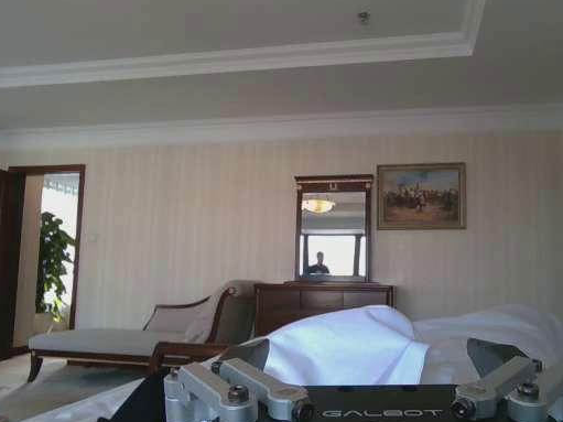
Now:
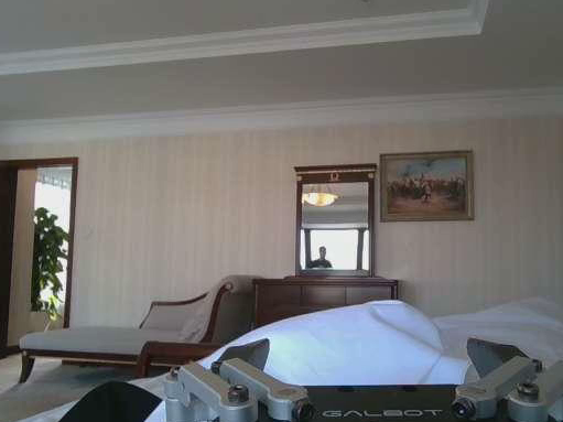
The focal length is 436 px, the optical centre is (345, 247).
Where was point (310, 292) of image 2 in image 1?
[309, 297]
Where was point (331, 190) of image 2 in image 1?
[329, 198]
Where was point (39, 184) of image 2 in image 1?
[45, 189]
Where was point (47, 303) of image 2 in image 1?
[51, 305]
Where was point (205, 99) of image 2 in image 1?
[210, 111]
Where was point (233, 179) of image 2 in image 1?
[235, 187]
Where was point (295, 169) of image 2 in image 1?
[296, 178]
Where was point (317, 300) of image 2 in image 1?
[316, 304]
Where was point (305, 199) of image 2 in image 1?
[305, 207]
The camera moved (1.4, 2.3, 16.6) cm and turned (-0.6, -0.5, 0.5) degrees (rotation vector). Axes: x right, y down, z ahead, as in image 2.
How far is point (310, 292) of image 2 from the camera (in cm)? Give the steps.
Same point in image 1: (309, 297)
Lens distortion: small
Corrected for the turn = (309, 297) rotated by (0.6, 0.5, -0.5) degrees = (313, 293)
Disparity in x = 313 - 310 = 3 px, too small to triangulate
Depth by eye ~ 341.8 cm
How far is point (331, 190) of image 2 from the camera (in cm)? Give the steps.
Same point in image 1: (329, 198)
Lens distortion: small
Corrected for the turn = (329, 198) rotated by (0.6, 0.5, -0.5) degrees = (332, 194)
Disparity in y = 194 - 190 = 4 px, too small to triangulate
Depth by eye ~ 388.7 cm
